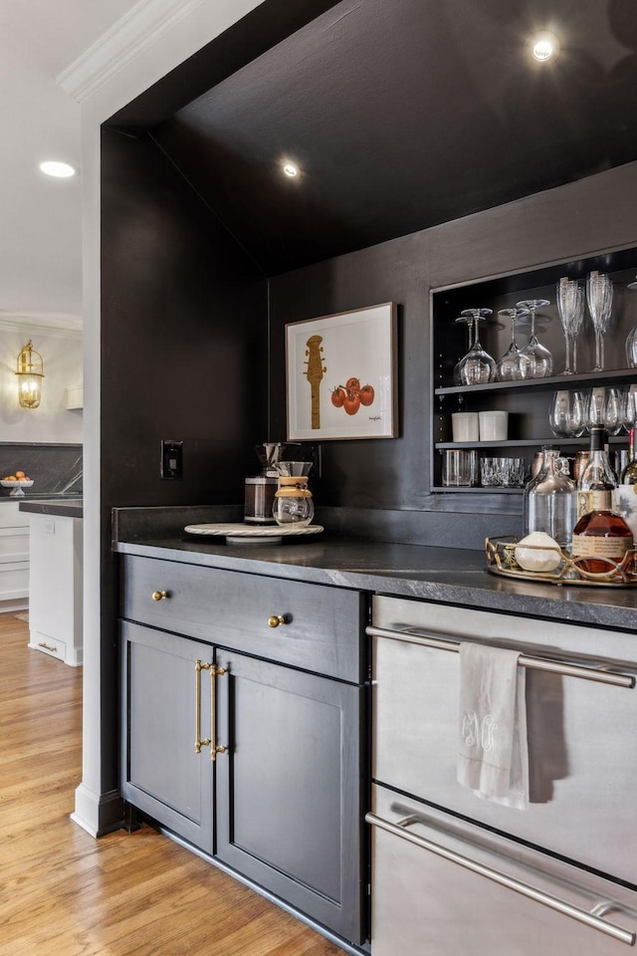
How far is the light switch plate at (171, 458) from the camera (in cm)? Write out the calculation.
Opposite edges: (171, 440), (171, 480)
Real size ≈ 13.0 cm
Size in pixels = 480 - 440 = 40 px
Focal length ≈ 680 px
Depth = focal length × real size / size in pixels = 680 × 13.0 / 40 = 221.0 cm
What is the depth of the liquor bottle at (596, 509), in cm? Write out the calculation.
Opposite edges: (601, 426), (601, 580)
Real size ≈ 28.2 cm
Size in pixels = 580 - 426 = 154 px
Depth = focal length × real size / size in pixels = 680 × 28.2 / 154 = 124.5 cm
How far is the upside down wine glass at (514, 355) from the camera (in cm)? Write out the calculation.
Opposite edges: (513, 307), (513, 380)
Real size ≈ 19.7 cm
Size in pixels = 380 - 307 = 73 px
Depth = focal length × real size / size in pixels = 680 × 19.7 / 73 = 183.5 cm
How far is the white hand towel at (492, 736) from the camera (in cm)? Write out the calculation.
Opposite edges: (493, 647), (493, 803)
Real size ≈ 26.5 cm
Size in pixels = 803 - 647 = 156 px
Depth = focal length × real size / size in pixels = 680 × 26.5 / 156 = 115.5 cm
